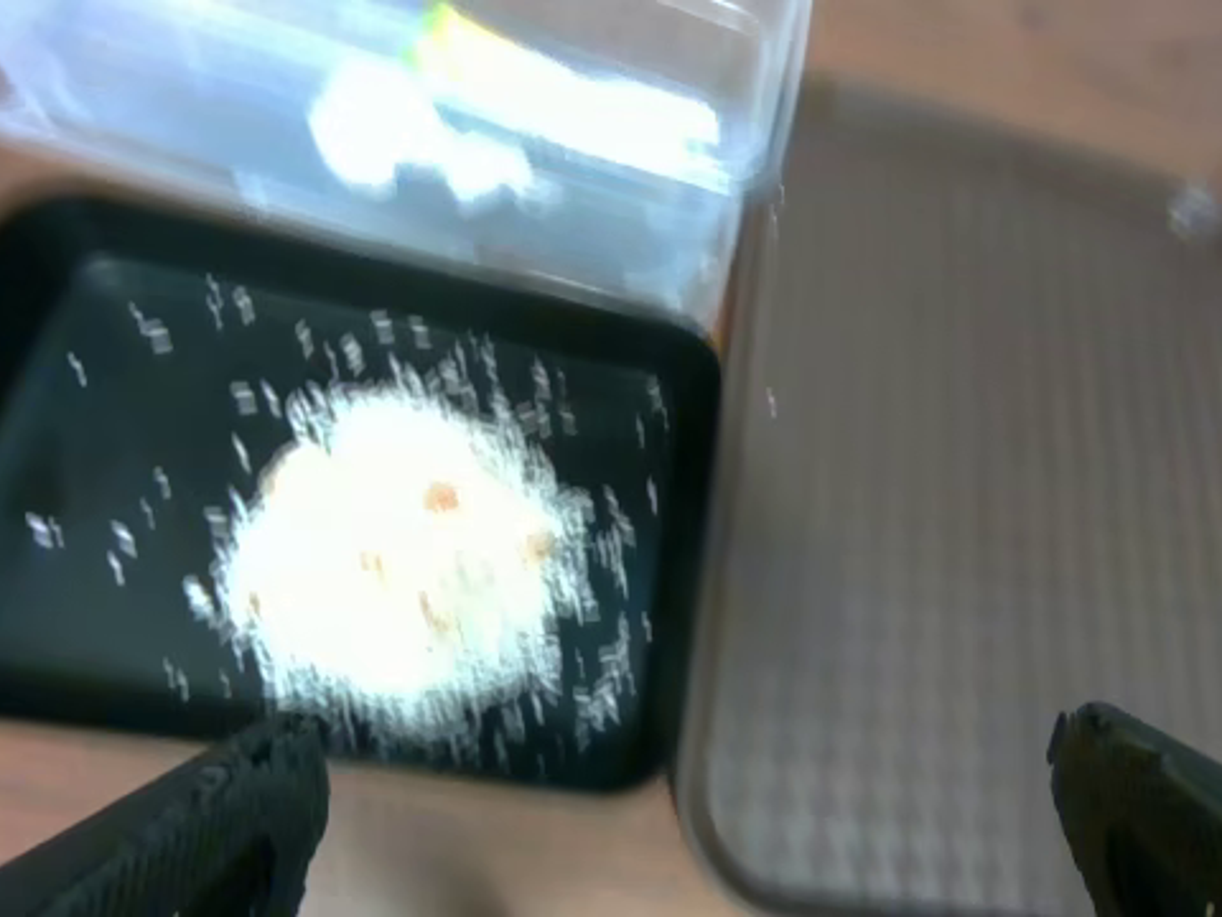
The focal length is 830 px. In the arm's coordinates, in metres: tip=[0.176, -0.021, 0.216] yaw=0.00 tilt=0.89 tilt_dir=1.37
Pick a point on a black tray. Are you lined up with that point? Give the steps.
Black tray: pixel (11, 441)
Going straight down, the gripper lands at: (528, 794)
Gap right in the image ≈ -0.197 m
Gap up in the image ≈ 0.115 m
Image right, in the arm's axes = (cos(yaw), sin(yaw)) = (cos(0.00), sin(0.00)) = (1.000, 0.000)
Image up, in the arm's axes = (-sin(yaw), cos(yaw)) = (0.000, 1.000)
Move = gap right * image right + gap up * image up = -0.197 * (1.000, 0.000) + 0.115 * (0.000, 1.000) = (-0.197, 0.115) m
Goal = tip + move = (0.176, -0.021) + (-0.197, 0.115) = (-0.021, 0.094) m
Distance to move = sqrt((-0.197)^2 + 0.115^2) = 0.228 m
Lined up (within 0.02 m)? 0.228 >= 0.02, so no
